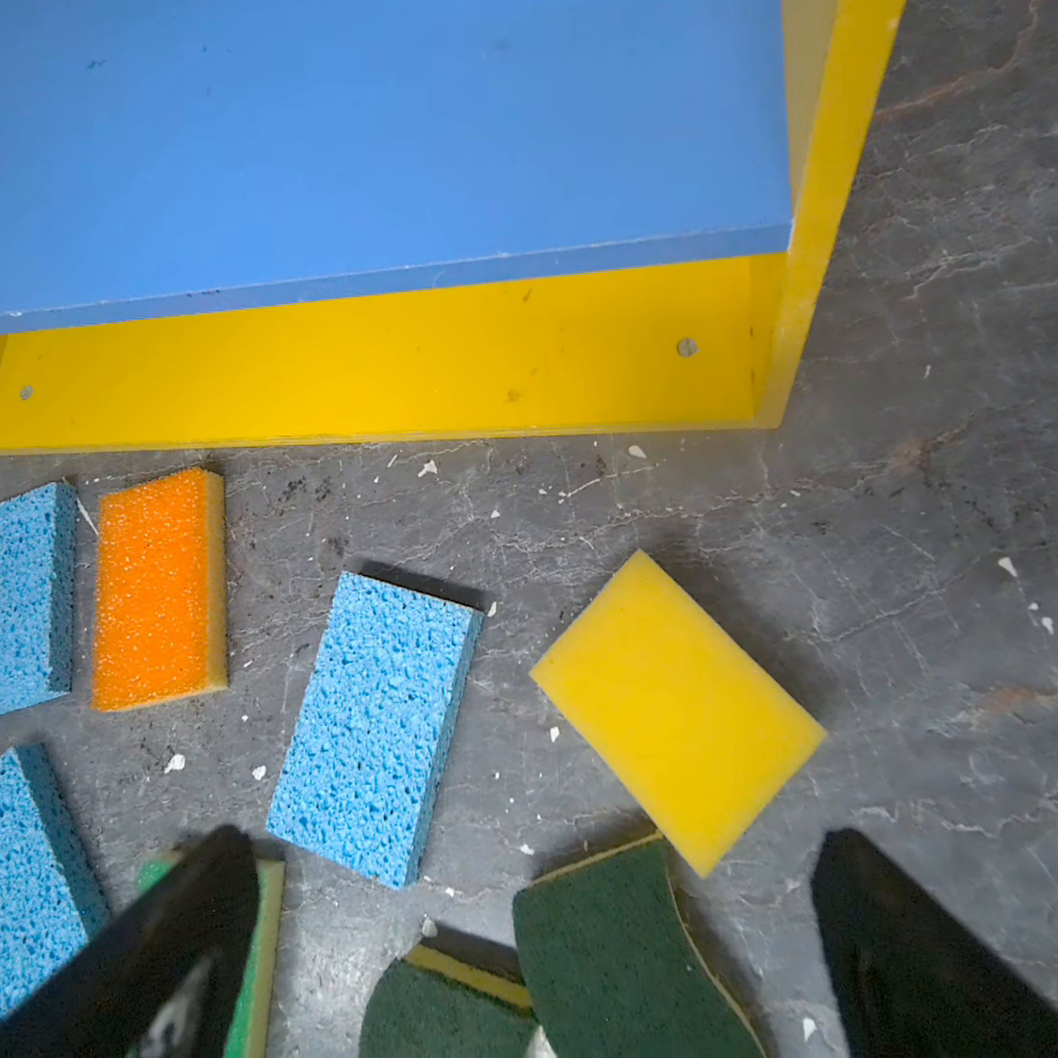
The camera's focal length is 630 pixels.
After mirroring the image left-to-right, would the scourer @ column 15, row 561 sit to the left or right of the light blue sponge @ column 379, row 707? right
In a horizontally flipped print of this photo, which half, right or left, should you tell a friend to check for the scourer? right
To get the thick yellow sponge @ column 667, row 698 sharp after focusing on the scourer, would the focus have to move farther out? no
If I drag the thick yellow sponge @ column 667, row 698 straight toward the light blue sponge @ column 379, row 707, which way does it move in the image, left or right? left
